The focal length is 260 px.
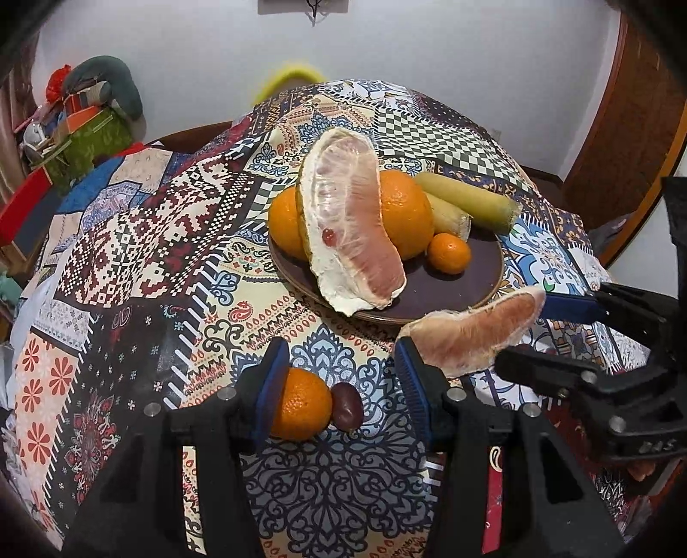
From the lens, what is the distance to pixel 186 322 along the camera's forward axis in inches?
5.51

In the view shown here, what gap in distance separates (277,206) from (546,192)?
2205 millimetres

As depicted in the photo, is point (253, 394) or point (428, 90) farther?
point (428, 90)

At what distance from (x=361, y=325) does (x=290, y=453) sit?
9.1 centimetres

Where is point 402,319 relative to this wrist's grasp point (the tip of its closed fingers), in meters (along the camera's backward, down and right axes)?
(-0.015, -0.011, 0.034)

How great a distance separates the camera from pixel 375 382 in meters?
0.144

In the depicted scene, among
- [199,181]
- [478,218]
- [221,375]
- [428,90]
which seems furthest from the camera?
[428,90]

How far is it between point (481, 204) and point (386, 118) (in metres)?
0.314

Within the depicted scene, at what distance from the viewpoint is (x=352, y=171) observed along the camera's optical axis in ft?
0.493

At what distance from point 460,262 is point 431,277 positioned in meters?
0.026

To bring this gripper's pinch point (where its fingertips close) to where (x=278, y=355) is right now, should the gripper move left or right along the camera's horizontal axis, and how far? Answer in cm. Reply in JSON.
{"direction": "left", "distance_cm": 2.7}

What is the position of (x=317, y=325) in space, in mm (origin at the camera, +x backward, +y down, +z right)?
(-163, 30, -16)

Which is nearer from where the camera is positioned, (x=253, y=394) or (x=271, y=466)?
(x=253, y=394)

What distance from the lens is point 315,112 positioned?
0.365 metres

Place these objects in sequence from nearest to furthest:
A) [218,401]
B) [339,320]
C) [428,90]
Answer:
[218,401], [339,320], [428,90]

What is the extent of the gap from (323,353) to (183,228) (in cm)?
15.7

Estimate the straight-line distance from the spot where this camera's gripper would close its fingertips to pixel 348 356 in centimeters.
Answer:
2.6

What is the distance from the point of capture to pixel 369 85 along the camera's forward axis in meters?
0.451

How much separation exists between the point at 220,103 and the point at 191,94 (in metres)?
0.180

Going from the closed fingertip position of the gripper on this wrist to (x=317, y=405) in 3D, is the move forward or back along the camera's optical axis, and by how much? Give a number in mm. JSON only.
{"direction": "back", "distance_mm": 21}

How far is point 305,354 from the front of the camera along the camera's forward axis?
0.151 m

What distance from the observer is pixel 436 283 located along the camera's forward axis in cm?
18.8

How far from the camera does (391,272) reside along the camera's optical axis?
15.3 centimetres

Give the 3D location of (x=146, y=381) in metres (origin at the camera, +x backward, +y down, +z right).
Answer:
(-0.111, 0.060, -0.114)

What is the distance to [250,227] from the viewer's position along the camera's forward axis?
0.683 feet

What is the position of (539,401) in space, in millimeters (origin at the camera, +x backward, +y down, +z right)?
(-125, 83, 129)
